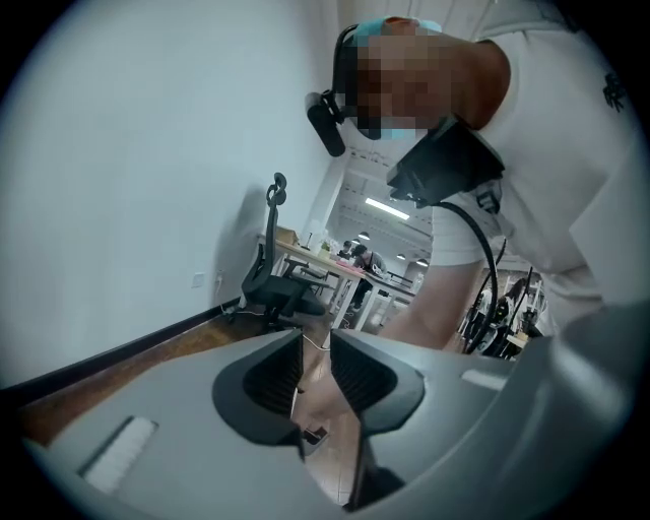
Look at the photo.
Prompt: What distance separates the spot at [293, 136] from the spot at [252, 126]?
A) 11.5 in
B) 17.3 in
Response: B)

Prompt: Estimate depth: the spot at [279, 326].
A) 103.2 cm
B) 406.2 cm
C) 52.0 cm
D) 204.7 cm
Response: A)

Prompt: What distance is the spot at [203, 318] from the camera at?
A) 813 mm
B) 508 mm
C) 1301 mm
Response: A)

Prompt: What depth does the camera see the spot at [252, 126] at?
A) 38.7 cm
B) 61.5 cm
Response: B)

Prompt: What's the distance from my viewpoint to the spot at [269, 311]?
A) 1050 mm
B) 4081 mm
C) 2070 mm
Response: A)

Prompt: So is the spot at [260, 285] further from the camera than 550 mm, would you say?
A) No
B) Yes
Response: B)

